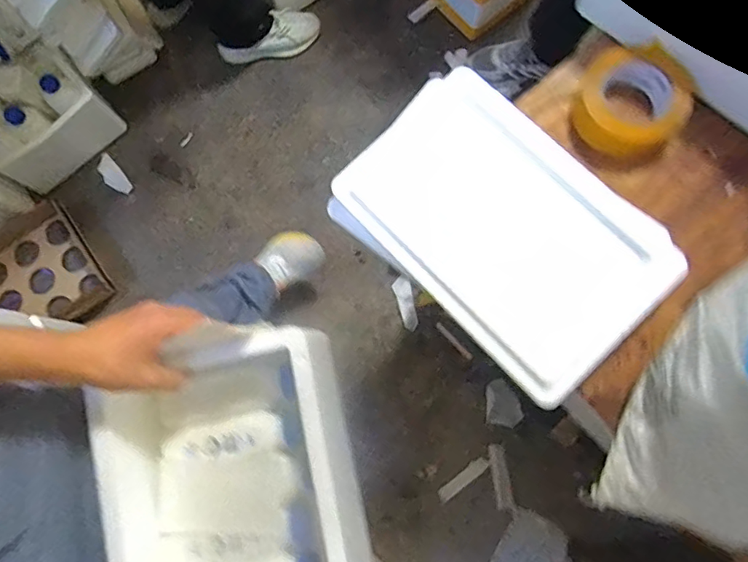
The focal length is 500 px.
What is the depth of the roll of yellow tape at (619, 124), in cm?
59.9
